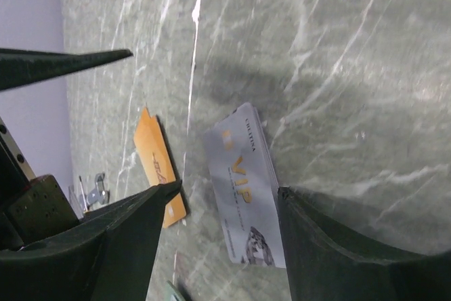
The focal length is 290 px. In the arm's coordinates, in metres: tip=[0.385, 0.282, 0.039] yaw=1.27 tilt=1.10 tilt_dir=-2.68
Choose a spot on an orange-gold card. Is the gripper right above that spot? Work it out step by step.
Orange-gold card: pixel (149, 143)
Going straight down, the gripper lands at: (254, 185)
Gap right in the picture: about -0.150 m
Gap up in the picture: about 0.009 m
Picture right, in the arm's axes = (cos(yaw), sin(yaw)) = (cos(1.27), sin(1.27)) = (0.296, 0.955)
Picture up, in the arm's axes = (-sin(yaw), cos(yaw)) = (-0.955, 0.296)
Move = gap right * picture right + gap up * picture up = -0.150 * (0.296, 0.955) + 0.009 * (-0.955, 0.296) = (-0.053, -0.141) m
New position = tip + move = (0.385, 0.282) + (-0.053, -0.141) = (0.332, 0.141) m
Distance to move = sqrt((-0.053)^2 + (-0.141)^2) = 0.151 m
Lined up (within 0.02 m)? 0.151 >= 0.02, so no
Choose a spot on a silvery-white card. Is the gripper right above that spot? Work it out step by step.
Silvery-white card: pixel (244, 184)
Going straight down, the gripper lands at: (254, 185)
Gap right in the picture: about -0.008 m
Gap up in the picture: about 0.000 m
Picture right, in the arm's axes = (cos(yaw), sin(yaw)) = (cos(1.27), sin(1.27)) = (0.296, 0.955)
Picture up, in the arm's axes = (-sin(yaw), cos(yaw)) = (-0.955, 0.296)
Move = gap right * picture right + gap up * picture up = -0.008 * (0.296, 0.955) + 0.000 * (-0.955, 0.296) = (-0.002, -0.008) m
New position = tip + move = (0.385, 0.282) + (-0.002, -0.008) = (0.383, 0.274) m
Distance to move = sqrt((-0.002)^2 + (-0.008)^2) = 0.008 m
Lined up (within 0.02 m)? 0.008 < 0.02, so yes
